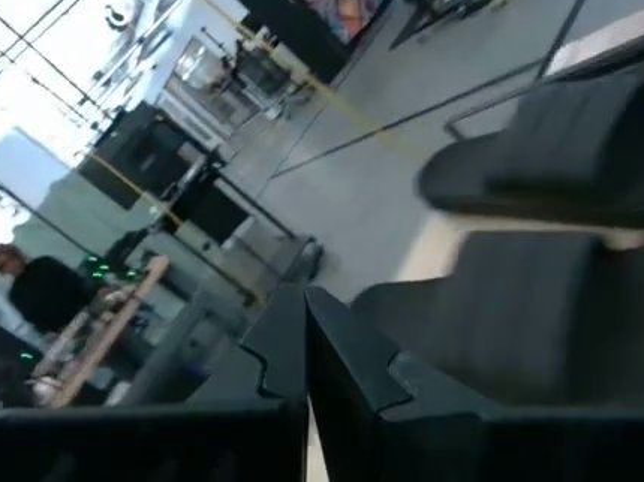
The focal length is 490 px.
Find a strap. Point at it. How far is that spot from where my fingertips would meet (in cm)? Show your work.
Where the fingertips would meet: at (303, 302), depth ≈ 11.0 cm
Strap: at (509, 295), depth ≈ 25.0 cm
Ahead = object depth − fingertip depth = 25.0 − 11.0 = 14.0 cm
Right of the fingertips ≈ 12.0 cm
Down from the fingertips ≈ 2.1 cm
Distance = √(ahead² + right² + down²) = √(14.0² + 12.0² + 2.1²) = 18.6 cm
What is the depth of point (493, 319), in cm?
25.0
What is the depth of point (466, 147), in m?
0.45
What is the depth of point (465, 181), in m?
0.41
